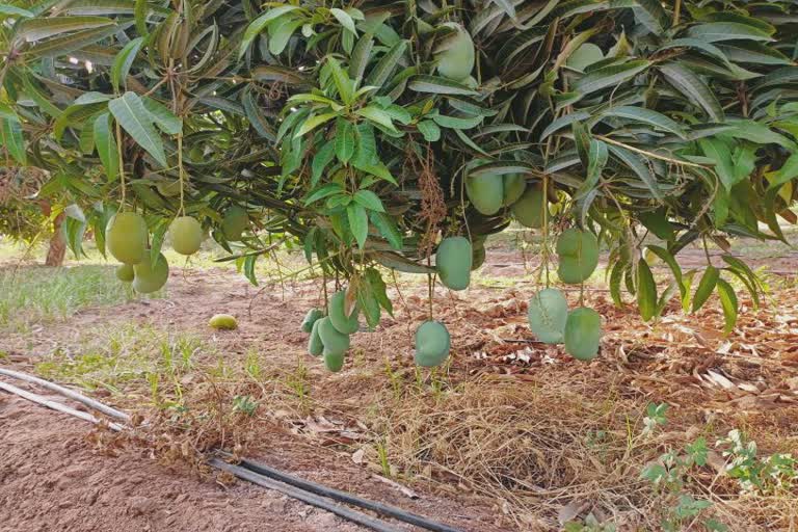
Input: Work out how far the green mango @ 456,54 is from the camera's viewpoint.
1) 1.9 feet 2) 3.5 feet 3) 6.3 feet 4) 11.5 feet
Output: 3
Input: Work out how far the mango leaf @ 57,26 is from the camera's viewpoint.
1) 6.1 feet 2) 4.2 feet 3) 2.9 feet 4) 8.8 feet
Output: 1
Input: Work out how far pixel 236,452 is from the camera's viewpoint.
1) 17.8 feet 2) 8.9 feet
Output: 2
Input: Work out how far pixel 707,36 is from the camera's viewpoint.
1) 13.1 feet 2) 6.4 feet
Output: 2
